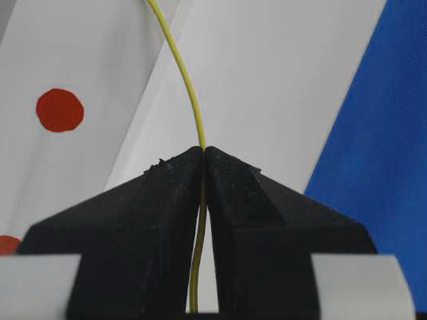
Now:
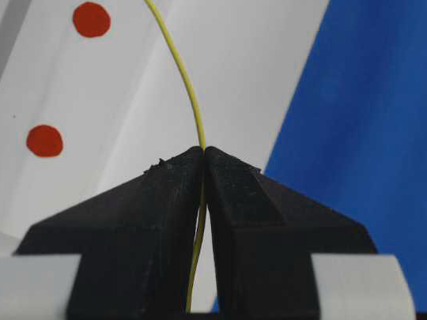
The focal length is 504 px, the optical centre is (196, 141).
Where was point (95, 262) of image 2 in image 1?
on the gripper
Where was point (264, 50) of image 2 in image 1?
[275, 131]
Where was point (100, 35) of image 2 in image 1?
[72, 128]
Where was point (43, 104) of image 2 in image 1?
[4, 213]
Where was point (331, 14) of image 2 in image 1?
[359, 80]
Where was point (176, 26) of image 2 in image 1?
[168, 105]
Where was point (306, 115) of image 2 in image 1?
[323, 198]
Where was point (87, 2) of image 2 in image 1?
[53, 90]
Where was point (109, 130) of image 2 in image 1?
hidden
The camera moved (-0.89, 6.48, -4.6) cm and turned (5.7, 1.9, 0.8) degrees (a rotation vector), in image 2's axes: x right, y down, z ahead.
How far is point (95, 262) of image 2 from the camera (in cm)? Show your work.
In image 1: it moves with the camera, so can't triangulate
Depth by eye ≈ 6.9 cm
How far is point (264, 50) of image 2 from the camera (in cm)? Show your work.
In image 1: (275, 131)
Lens distortion: small
Without the rotation = (275, 131) rotated by (-5.7, -1.9, -0.8) degrees = (258, 180)
Parallax in y = 180 - 50 = 130 px
Pixels from centre = 180 - 141 = 39 px
Depth = (focal length · move down - pixels from centre · move ahead) / parallax = (504 · 6.48 - 39 · (-4.6)) / 130 = (3265.92 - (-179.4)) / 130 = 3445.32 / 130 = 26.5 cm
